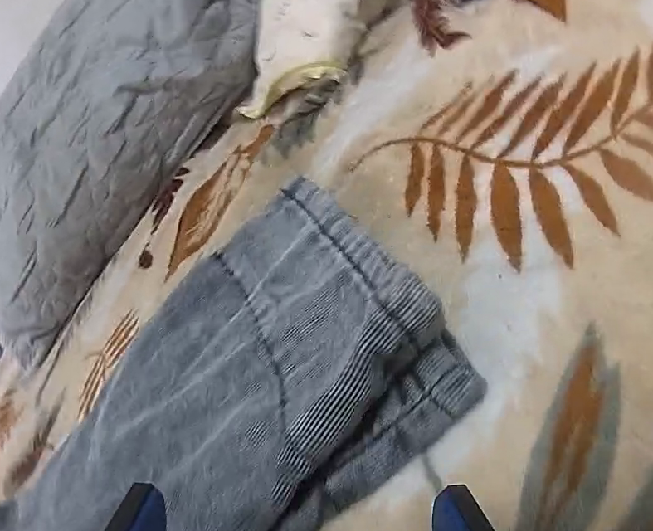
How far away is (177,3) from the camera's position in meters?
0.46

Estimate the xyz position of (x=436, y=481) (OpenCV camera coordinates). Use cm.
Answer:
(3.5, 6.5, 14.4)

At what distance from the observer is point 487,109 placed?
0.775ft

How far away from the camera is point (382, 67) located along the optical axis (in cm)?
37.0

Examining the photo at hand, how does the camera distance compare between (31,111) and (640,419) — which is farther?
(31,111)

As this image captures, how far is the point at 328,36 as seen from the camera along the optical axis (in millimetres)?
396

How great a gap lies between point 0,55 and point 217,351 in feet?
3.19

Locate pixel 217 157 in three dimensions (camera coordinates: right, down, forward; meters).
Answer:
(-0.113, -0.118, 0.529)

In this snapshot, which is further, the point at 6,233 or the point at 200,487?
the point at 6,233

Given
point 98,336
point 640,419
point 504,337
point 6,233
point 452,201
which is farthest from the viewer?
point 6,233

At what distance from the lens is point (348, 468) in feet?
0.50

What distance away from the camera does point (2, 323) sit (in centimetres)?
60.6

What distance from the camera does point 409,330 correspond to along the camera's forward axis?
0.14 meters

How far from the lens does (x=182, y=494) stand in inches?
7.13

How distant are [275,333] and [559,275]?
0.385ft

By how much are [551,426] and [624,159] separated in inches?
3.91

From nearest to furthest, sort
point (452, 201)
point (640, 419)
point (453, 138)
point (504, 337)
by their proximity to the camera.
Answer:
point (640, 419) < point (504, 337) < point (452, 201) < point (453, 138)

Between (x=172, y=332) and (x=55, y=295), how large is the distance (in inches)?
16.73

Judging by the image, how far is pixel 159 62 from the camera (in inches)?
19.36

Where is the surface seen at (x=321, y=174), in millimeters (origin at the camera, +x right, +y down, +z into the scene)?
(-3, -59, 325)

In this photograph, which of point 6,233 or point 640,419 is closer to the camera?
point 640,419

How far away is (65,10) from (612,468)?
0.79 m
